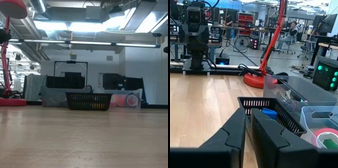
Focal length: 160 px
what's the side-to-side gap from the fingers to the tape rolls at pixel 333,138
In mm, please. Count right as positive.
Answer: 186
Give the vertical distance between the gripper's pointing direction and the tape rolls at pixel 333,138 in the hand-mounted camera view. In mm, please. Positive means down.
Answer: 148
I need the approach-axis distance from the fingertips to the tape rolls at pixel 333,138. In mm, please.
Answer: 164
